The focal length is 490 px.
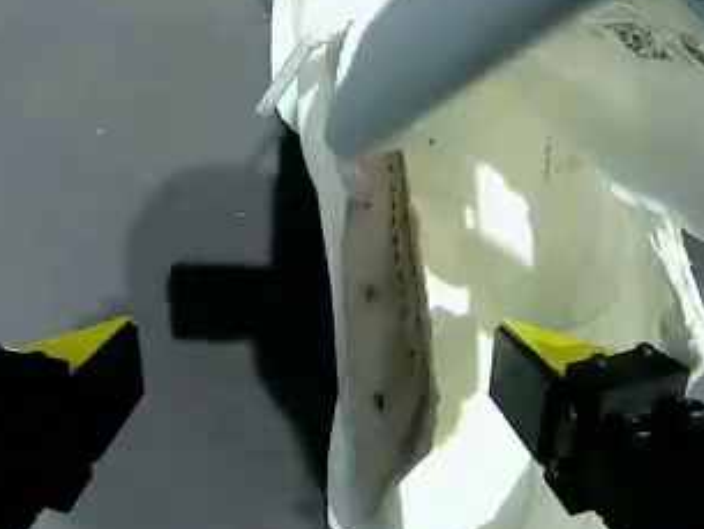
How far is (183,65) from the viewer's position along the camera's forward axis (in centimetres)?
16.5

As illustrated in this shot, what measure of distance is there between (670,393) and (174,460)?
0.180m

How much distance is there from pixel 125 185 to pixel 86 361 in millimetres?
107

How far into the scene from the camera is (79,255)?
0.561 ft

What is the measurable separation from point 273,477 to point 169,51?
0.173 metres

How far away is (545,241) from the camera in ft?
0.526

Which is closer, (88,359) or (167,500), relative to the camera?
(88,359)

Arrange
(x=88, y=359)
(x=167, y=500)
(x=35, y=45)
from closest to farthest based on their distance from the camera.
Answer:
(x=88, y=359), (x=35, y=45), (x=167, y=500)

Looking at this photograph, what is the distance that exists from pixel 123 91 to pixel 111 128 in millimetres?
15

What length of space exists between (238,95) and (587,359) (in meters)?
0.145

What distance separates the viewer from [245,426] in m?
0.183

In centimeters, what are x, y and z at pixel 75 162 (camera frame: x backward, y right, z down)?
(-16.7, -10.9, -3.5)

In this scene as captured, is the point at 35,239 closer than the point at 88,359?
No

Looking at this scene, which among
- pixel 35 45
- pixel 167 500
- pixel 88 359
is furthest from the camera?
pixel 167 500

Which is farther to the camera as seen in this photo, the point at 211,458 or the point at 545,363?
the point at 211,458

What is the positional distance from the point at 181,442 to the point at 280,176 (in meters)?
0.115

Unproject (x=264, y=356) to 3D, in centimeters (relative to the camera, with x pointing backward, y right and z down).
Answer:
(-18.0, -3.2, 3.5)

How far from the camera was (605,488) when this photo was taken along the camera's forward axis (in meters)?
0.064

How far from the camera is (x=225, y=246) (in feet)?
0.572

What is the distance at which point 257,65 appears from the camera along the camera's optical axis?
16.7 cm

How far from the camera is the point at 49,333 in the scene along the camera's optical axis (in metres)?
0.174

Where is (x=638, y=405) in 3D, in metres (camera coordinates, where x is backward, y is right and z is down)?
(-0.067, 0.045, 0.025)

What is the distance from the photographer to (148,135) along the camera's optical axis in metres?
0.168
